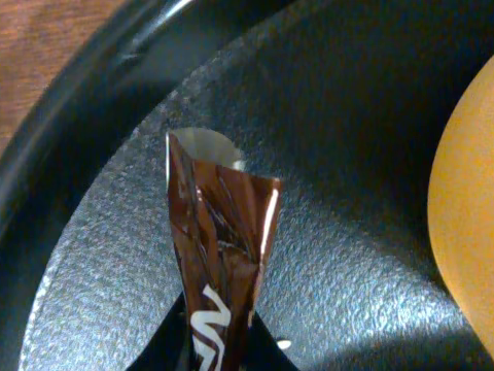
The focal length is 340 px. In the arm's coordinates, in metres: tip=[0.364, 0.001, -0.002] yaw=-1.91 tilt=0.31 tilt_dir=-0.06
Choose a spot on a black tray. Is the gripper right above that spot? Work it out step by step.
Black tray: pixel (433, 45)
Going straight down, the gripper lands at: (213, 297)
Offset right in the picture ≈ 0.054 m
Offset up in the picture ≈ 0.071 m
Picture right, in the arm's axes = (cos(yaw), sin(yaw)) = (cos(-1.91), sin(-1.91)) = (-0.333, -0.943)
Picture up, in the arm's axes = (-sin(yaw), cos(yaw)) = (0.943, -0.333)
Move = offset right * picture right + offset up * picture up = 0.054 * (-0.333, -0.943) + 0.071 * (0.943, -0.333) = (0.049, -0.075) m
Target = tip + move = (0.364, 0.001) + (0.049, -0.075) = (0.413, -0.074) m
Distance to move = sqrt(0.049^2 + (-0.075)^2) = 0.090 m
Lined up (within 0.02 m)? 0.090 >= 0.02, so no
